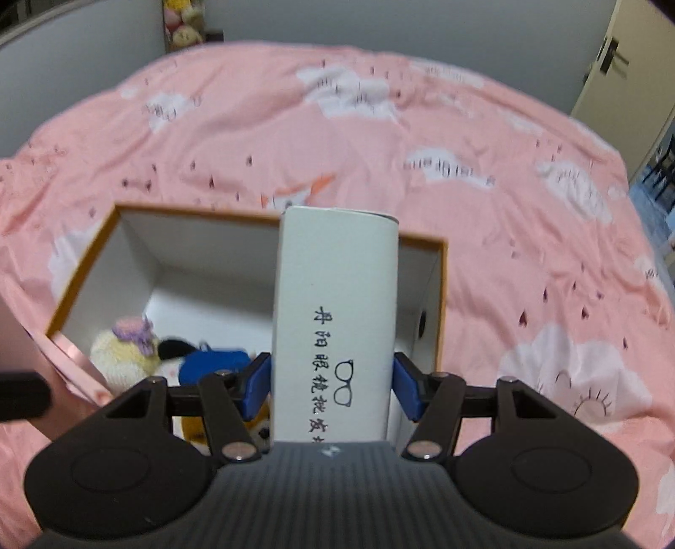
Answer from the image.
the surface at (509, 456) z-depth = 4.8 centimetres
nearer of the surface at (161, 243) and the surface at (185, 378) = the surface at (185, 378)
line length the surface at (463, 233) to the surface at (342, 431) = 32.2 centimetres
